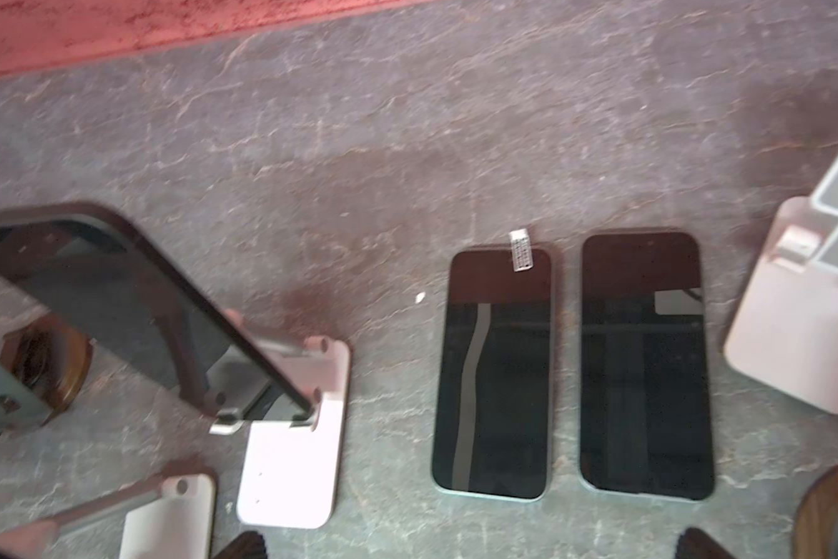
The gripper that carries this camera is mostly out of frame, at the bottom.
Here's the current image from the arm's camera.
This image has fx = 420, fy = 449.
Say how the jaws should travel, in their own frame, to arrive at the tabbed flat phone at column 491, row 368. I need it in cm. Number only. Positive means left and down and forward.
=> [-2.0, 5.7, 15.9]
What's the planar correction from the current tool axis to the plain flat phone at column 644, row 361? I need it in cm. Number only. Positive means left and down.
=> [-10.6, 4.3]
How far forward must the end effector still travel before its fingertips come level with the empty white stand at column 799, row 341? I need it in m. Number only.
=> 0.135
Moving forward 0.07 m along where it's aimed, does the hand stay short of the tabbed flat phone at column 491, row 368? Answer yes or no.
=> yes
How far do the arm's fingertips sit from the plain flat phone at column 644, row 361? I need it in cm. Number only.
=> 18.3
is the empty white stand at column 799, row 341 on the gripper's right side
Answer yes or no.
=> yes
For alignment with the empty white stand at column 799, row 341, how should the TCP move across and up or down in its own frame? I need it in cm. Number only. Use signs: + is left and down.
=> [-18.4, 2.7]
